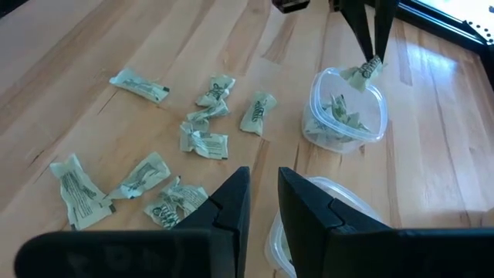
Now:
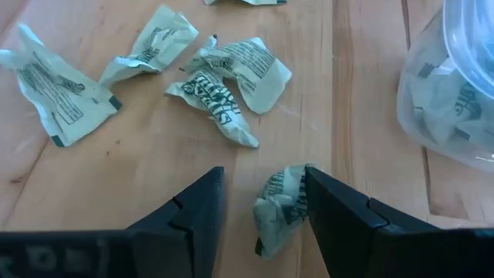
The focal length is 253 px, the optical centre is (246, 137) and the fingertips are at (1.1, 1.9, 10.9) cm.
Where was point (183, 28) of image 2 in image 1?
[162, 171]
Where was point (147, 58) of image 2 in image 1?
[138, 185]
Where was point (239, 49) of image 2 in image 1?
[189, 194]
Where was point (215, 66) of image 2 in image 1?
[174, 200]
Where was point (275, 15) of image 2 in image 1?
[219, 166]
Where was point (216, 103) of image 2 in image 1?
[168, 225]
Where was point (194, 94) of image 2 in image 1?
[158, 216]
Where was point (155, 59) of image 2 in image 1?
[142, 186]
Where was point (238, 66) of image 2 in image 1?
[186, 203]
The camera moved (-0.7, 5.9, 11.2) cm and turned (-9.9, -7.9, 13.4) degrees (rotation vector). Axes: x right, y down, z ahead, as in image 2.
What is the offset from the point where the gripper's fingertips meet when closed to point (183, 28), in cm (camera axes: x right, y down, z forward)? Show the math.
In image 1: (162, 171)
Lens distortion: small
Corrected for the turn = (162, 171) rotated by (9.9, 7.9, -13.4) degrees = (204, 141)
Disparity in y = 141 - 28 = 113 px
Pixels from centre = 141 - 137 = 4 px
Depth = (focal length * move down - pixels from centre * move ahead) / disparity = (253 * 5.9 - 4 * 11.2) / 113 = (1492.7 - 44.8) / 113 = 1447.9 / 113 = 12.8 cm
Right of the camera = (x - centre x) * depth / focal length = (183 - 246) * 12.8 / 253 = -3.2 cm
Down from the camera = (y - centre y) * depth / focal length = (28 - 137) * 12.8 / 253 = -5.5 cm
Offset = (right, down, depth) - fingertips = (-3.2, -5.5, 12.8) - (1.1, 1.9, 10.9) = (-4.3, -7.4, 1.9) cm
Between the fingers? no
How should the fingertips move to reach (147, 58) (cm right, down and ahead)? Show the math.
In image 1: (138, 185)
Lens distortion: small
Corrected for the turn = (138, 185) rotated by (9.9, 7.9, -13.4) degrees = (187, 158)
Disparity in y = 158 - 58 = 100 px
Pixels from centre = 158 - 137 = 21 px
Depth = (focal length * move down - pixels from centre * move ahead) / disparity = (253 * 5.9 - 21 * 11.2) / 100 = (1492.7 - 235.2) / 100 = 1257.5 / 100 = 12.6 cm
Right of the camera = (x - centre x) * depth / focal length = (147 - 246) * 12.6 / 253 = -4.9 cm
Down from the camera = (y - centre y) * depth / focal length = (58 - 137) * 12.6 / 253 = -3.9 cm
Offset = (right, down, depth) - fingertips = (-4.9, -3.9, 12.6) - (1.1, 1.9, 10.9) = (-6.0, -5.8, 1.7) cm
Between the fingers? no
